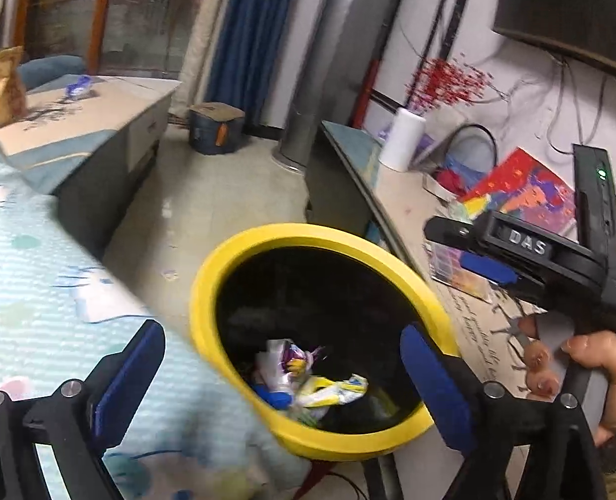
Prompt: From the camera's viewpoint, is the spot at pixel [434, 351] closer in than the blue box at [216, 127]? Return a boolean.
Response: true

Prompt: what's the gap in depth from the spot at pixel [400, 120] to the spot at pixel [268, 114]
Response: about 106.7 cm

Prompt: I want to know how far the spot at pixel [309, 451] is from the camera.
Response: about 17.3 cm

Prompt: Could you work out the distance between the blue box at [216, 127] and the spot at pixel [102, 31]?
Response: about 133.2 cm

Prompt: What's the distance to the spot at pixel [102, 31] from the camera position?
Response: about 138.8 cm

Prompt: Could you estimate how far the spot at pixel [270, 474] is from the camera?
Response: about 15.4 cm

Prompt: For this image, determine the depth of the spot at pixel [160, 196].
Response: about 118.4 cm

